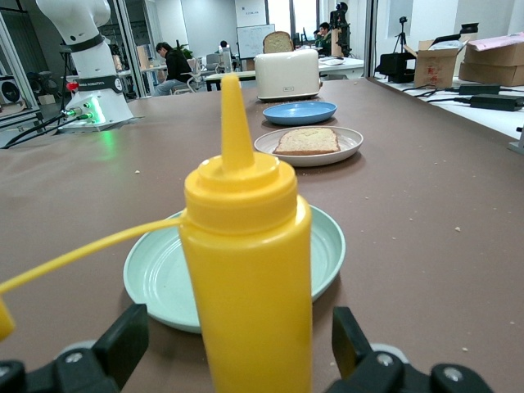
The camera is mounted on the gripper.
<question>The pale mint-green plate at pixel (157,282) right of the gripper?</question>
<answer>No</answer>
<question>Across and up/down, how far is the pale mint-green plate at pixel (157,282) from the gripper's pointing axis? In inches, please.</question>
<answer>Left: 3 in / down: 1 in</answer>
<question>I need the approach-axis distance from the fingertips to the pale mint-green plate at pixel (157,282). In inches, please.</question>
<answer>5 in</answer>
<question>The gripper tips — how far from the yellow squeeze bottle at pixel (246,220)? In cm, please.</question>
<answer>9 cm</answer>
